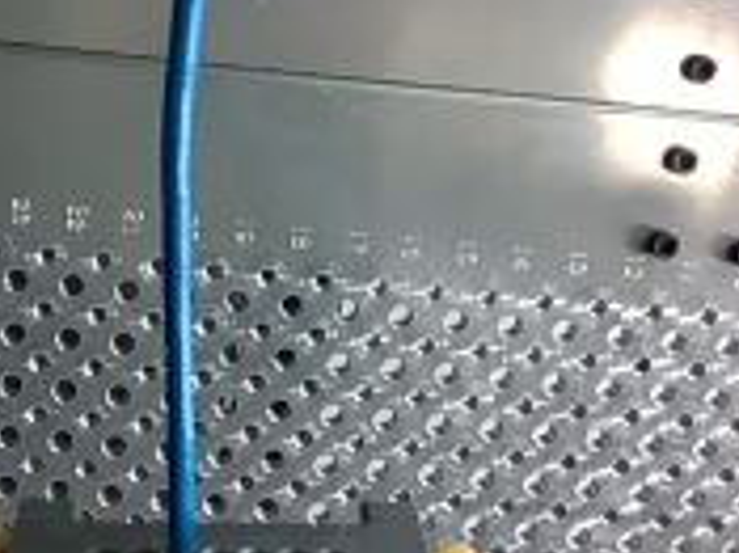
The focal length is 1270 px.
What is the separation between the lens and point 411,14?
1.450 feet

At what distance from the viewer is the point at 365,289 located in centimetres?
46.2

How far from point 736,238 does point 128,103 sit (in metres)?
0.22

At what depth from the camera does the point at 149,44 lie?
0.43 m

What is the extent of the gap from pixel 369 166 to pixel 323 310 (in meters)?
0.05

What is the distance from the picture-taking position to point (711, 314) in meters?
0.48

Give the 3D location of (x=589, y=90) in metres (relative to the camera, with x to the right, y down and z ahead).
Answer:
(0.074, -0.063, 0.456)

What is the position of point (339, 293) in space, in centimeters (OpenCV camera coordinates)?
(-1.1, 0.6, 46.1)

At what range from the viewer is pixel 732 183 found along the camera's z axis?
1.544ft

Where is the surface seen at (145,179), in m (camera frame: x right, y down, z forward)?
(-0.078, -0.034, 0.441)

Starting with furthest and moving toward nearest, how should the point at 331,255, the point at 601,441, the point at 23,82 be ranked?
the point at 601,441, the point at 331,255, the point at 23,82

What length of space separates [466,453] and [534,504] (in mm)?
33

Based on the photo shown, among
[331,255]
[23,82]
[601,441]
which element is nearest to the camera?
[23,82]

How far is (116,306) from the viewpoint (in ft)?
1.48

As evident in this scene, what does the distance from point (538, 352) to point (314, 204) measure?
0.329ft

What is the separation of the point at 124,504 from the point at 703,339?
0.22 metres

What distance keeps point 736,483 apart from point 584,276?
0.10 meters

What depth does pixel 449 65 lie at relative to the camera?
447 mm

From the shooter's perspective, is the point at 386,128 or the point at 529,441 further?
the point at 529,441

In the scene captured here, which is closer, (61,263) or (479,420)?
(61,263)

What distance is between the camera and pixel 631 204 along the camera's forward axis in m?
0.47

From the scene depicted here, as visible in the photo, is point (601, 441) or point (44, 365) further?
point (601, 441)

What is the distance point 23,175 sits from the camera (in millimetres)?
436
